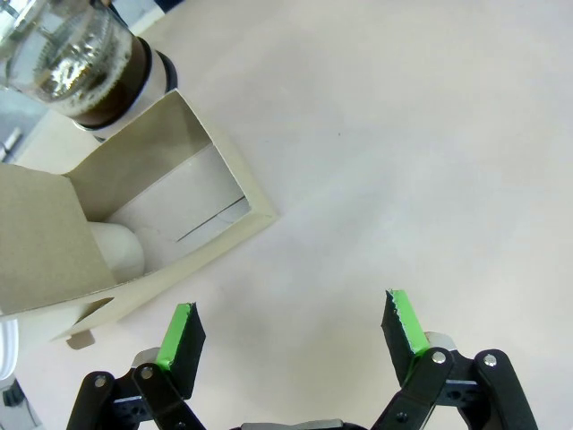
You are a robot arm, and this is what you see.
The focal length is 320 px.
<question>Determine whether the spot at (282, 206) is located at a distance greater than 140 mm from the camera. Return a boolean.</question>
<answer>True</answer>
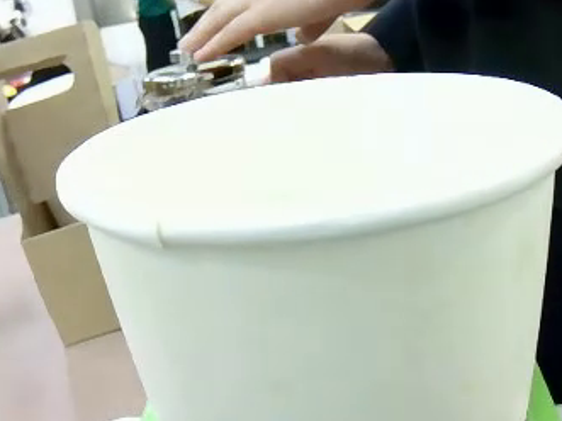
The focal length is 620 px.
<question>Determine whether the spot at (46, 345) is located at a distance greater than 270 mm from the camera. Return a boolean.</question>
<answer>True</answer>
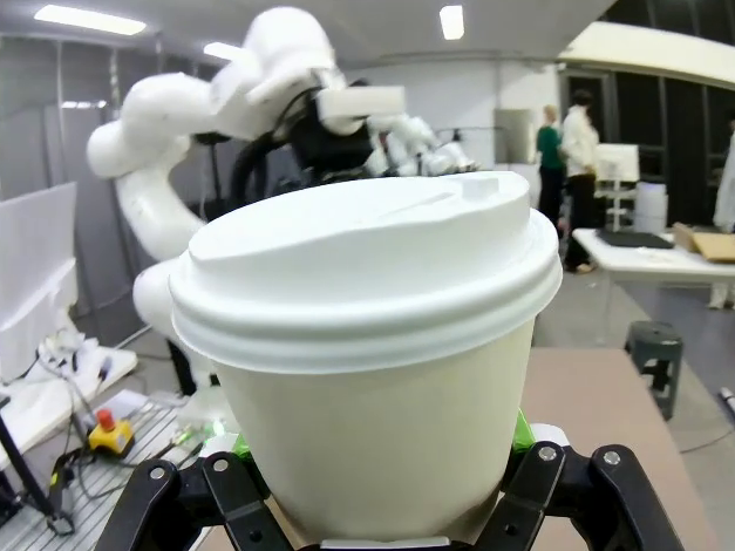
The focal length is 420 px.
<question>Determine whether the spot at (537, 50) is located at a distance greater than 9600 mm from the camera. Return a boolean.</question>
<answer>False</answer>
